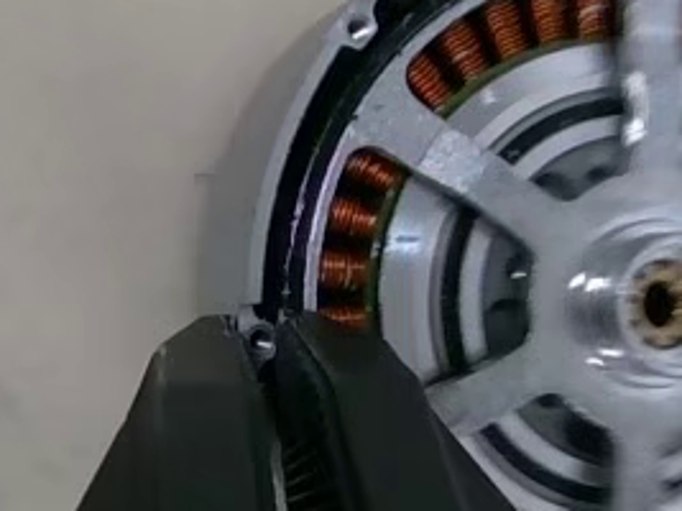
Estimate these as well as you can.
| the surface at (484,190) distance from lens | 11.2 cm |
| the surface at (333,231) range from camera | 11.0 cm |
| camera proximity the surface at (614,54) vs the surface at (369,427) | The surface at (369,427) |
